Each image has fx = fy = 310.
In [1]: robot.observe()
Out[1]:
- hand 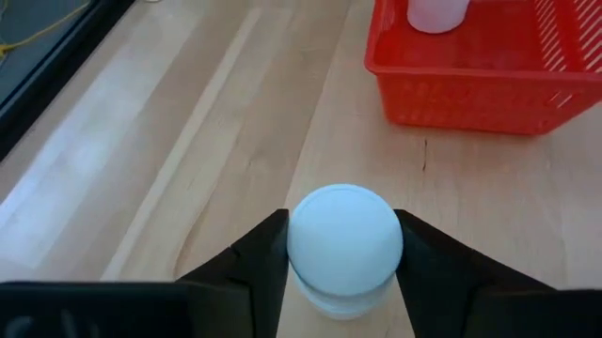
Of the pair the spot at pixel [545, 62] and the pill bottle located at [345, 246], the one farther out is the spot at pixel [545, 62].
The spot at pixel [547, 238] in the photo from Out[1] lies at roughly 15 cm from the camera.
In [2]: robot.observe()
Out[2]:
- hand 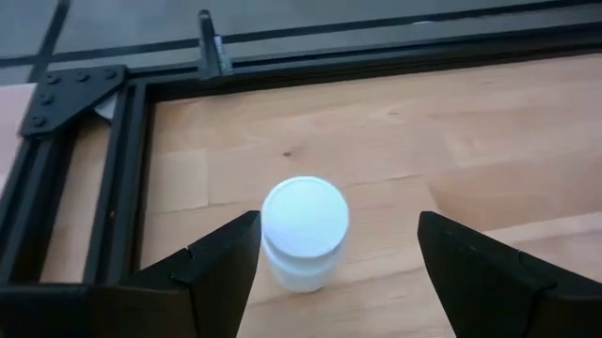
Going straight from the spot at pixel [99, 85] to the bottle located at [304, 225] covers 19 cm.
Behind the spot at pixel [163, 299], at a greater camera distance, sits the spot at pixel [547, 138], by 19 cm.
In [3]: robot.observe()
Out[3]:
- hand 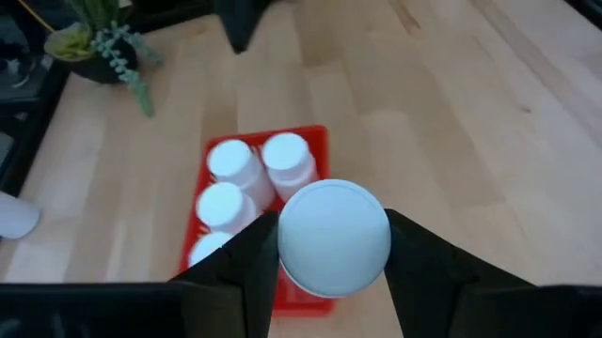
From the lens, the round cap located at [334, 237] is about 9 cm away.
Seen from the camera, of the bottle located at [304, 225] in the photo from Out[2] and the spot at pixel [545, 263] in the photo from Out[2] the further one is the bottle located at [304, 225] in the photo from Out[2].
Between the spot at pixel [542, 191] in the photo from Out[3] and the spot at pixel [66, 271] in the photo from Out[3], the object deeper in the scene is the spot at pixel [66, 271] in the photo from Out[3].
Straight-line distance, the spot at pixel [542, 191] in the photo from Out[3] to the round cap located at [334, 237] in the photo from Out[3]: 26 cm.
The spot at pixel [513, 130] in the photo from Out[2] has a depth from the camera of 24 cm.
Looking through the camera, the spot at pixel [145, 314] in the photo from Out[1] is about 4 cm away.
